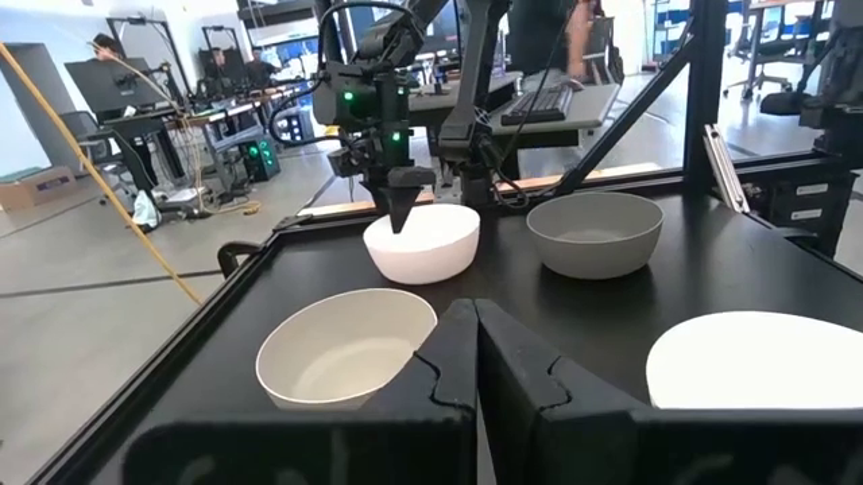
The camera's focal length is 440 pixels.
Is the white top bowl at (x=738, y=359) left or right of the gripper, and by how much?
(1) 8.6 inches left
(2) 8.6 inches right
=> 2
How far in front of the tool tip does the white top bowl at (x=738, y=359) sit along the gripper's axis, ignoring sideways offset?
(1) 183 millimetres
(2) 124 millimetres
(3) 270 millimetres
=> 1
